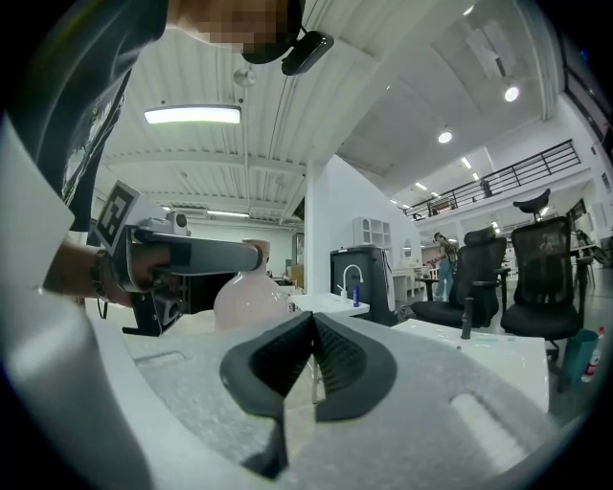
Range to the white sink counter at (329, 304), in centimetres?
122.6
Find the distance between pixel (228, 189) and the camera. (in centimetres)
325.7
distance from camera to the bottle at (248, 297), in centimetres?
12.4
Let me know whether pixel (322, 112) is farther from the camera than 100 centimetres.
Yep
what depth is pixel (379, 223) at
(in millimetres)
3253
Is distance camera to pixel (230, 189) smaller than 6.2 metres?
Yep
